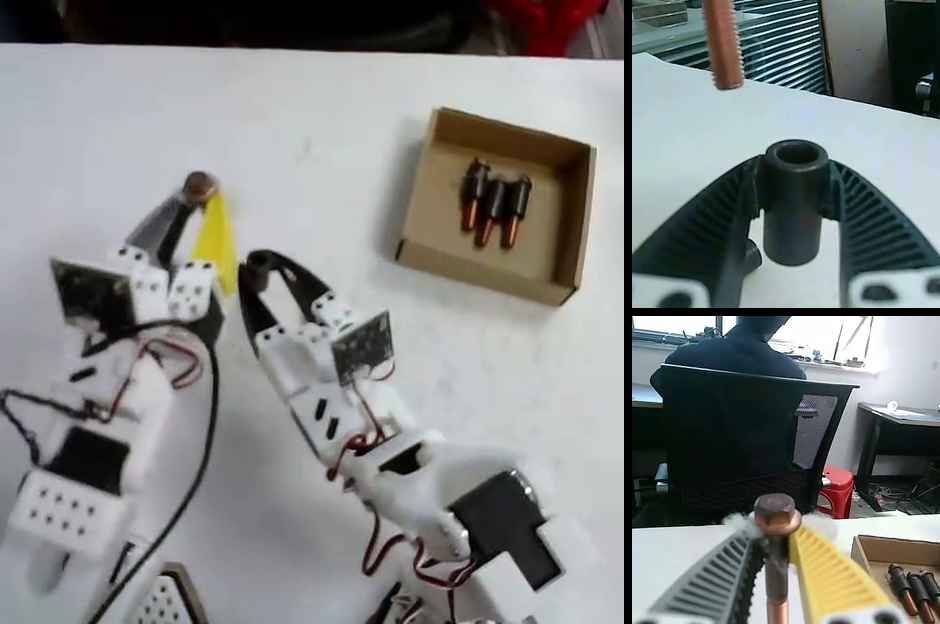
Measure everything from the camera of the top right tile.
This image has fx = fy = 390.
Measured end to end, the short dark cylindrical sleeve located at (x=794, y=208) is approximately 4.1 centimetres.
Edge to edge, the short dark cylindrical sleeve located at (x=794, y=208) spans 1.7 centimetres.
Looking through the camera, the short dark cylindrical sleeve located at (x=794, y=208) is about 11.9 centimetres away.
